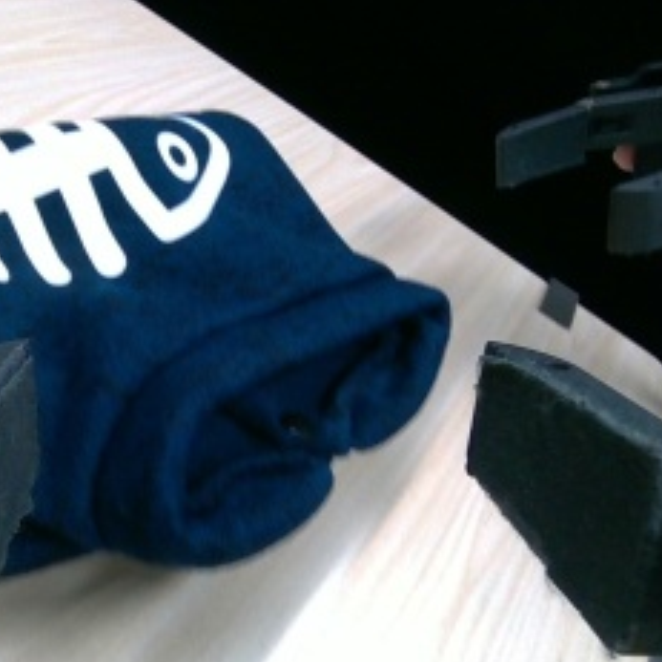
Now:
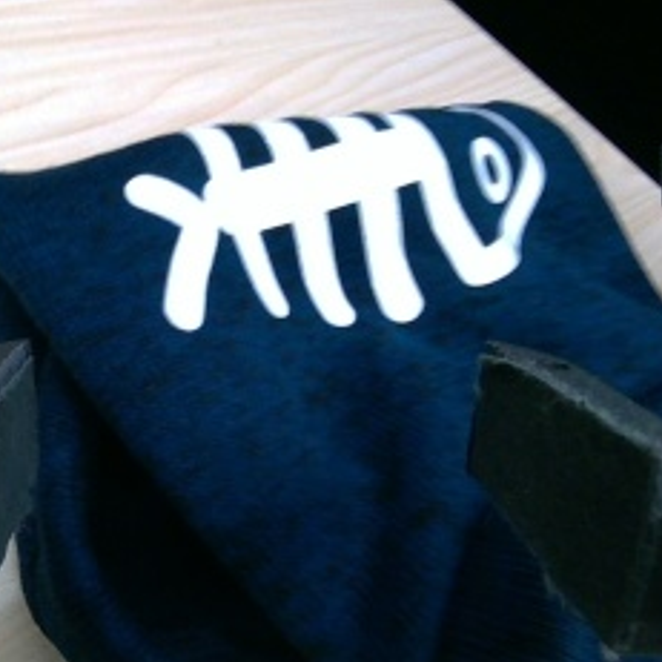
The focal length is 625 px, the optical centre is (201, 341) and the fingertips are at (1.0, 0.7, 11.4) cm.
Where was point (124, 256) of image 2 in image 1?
out of view
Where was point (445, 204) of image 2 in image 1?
[133, 183]
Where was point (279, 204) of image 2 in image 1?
out of view
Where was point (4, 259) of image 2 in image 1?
out of view
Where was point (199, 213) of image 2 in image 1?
out of view
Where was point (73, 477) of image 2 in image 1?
out of view
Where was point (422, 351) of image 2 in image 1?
[130, 294]
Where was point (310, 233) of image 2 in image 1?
[23, 217]
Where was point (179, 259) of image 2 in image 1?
out of view
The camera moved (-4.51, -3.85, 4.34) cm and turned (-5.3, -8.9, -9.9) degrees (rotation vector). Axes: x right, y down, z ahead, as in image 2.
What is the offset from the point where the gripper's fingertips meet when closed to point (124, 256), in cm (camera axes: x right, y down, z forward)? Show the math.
Same point in image 1: out of view, so can't triangulate
Estimated depth ≈ 13.2 cm
Right of the camera = (x - centre x) * depth / focal length = (124 - 201) * 13.2 / 625 = -1.6 cm
Down from the camera = (y - centre y) * depth / focal length = (256 - 341) * 13.2 / 625 = -1.8 cm
Offset = (right, down, depth) - fingertips = (-1.6, -1.8, 13.2) - (1.0, 0.7, 11.4) = (-2.6, -2.5, 1.8) cm
Between the fingers? no
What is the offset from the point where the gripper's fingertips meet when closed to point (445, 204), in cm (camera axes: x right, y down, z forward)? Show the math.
Same point in image 1: (133, 183)
Lens distortion: small
Corrected for the turn = (133, 183) rotated by (5.3, 8.9, 9.9) degrees = (263, 119)
Disparity in x = 263 - 445 = -182 px
Pixels from centre = 263 - 201 = 62 px
Depth = (focal length * move right - pixels from centre * move ahead) / disparity = (625 * (-4.51) - 62 * 4.34) / (-182) = (-2818.75 - 269.08) / (-182) = -3087.83 / (-182) = 17.0 cm
Right of the camera = (x - centre x) * depth / focal length = (445 - 201) * 17.0 / 625 = 6.6 cm
Down from the camera = (y - centre y) * depth / focal length = (204 - 341) * 17.0 / 625 = -3.7 cm
Offset = (right, down, depth) - fingertips = (6.6, -3.7, 17.0) - (1.0, 0.7, 11.4) = (5.6, -4.4, 5.6) cm
Between the fingers? no
